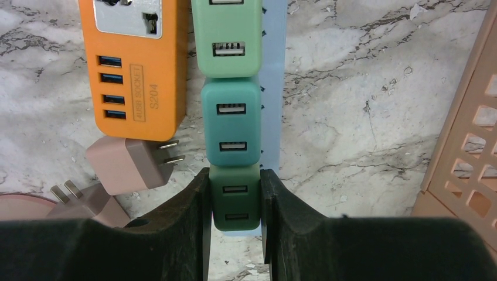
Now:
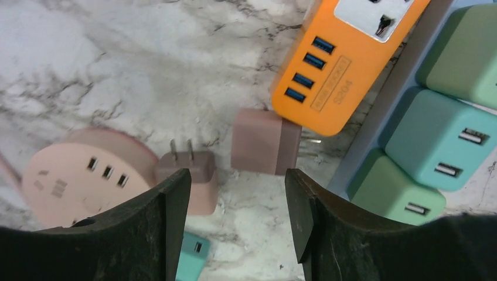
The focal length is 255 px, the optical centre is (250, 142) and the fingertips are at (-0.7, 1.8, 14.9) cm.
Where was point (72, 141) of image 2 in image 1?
out of view
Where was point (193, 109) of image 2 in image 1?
[63, 151]
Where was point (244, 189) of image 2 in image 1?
[151, 206]
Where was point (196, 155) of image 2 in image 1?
[84, 192]
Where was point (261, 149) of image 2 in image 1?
[122, 171]
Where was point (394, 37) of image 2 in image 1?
[166, 28]
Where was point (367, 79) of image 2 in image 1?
[168, 77]
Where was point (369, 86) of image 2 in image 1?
[173, 82]
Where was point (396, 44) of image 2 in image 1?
[172, 35]
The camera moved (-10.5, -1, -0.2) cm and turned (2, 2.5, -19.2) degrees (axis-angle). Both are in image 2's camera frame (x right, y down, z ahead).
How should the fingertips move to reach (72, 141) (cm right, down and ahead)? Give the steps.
Same point in image 1: out of view, so can't triangulate
Depth by eye ≈ 17.8 cm
Right of the camera ≈ -12.6 cm
Down from the camera ≈ -0.1 cm
Offset = (right, down, depth) − fingertips = (-12.6, -0.1, 17.8) − (-0.7, 1.8, 14.9) = (-11.9, -1.9, 2.9) cm
Between the fingers? no
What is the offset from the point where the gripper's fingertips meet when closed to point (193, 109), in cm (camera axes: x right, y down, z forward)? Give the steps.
Same point in image 1: (63, 151)
Lens distortion: small
With the camera's turn undone = (63, 151) rotated by (-2, -2.5, 19.2) degrees = (52, 94)
Disparity in x = 52 − 193 = -141 px
Pixels from centre = 52 − 250 = -198 px
Depth = (focal length × move right − pixels from centre × move ahead) ÷ disparity = (255 × (-10.5) − (-198) × (-0.2)) ÷ (-141) = (-2677.5 − 39.6) ÷ (-141) = -2717.1 ÷ (-141) = 19.3 cm
Right of the camera = (x − centre x) × depth ÷ focal length = (193 − 250) × 19.3 ÷ 255 = -4.3 cm
Down from the camera = (y − centre y) × depth ÷ focal length = (109 − 142) × 19.3 ÷ 255 = -2.5 cm
Offset = (right, down, depth) − fingertips = (-4.3, -2.5, 19.3) − (-0.7, 1.8, 14.9) = (-3.6, -4.3, 4.4) cm
Between the fingers? no
